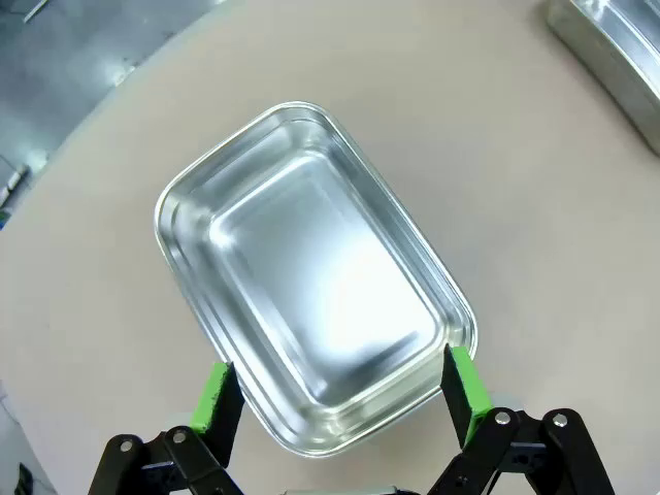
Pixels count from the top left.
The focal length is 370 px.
Checking: how far is point (384,142) from my camera right now in metres?
=> 0.257 m
Where along the depth axis is point (157,338), counting from the camera in metres?
=> 0.262 m
Please report the distance between the lens and point (61,138). Measure in metres.
=> 1.441 m
How far apart, point to point, are point (157,338) and point (562,316) in metres?
=> 0.299 m
Is point (562,316) farther from the camera than point (290,59), or is it the other way around?
=> point (290,59)
